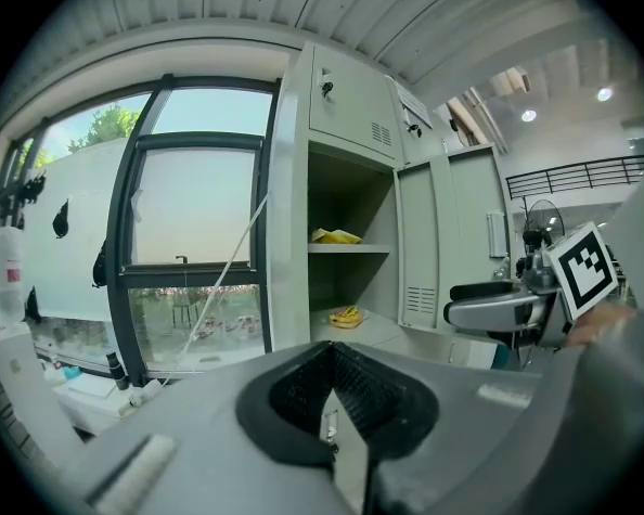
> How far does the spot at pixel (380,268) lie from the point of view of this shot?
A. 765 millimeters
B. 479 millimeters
B
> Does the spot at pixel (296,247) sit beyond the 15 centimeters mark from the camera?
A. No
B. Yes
B
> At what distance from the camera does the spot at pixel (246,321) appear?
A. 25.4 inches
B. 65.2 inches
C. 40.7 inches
C
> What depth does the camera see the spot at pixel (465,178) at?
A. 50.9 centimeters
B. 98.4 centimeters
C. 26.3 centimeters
C
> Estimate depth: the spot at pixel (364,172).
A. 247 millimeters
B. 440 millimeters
B
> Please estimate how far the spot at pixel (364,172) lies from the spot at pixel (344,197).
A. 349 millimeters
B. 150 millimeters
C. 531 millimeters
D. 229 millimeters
D
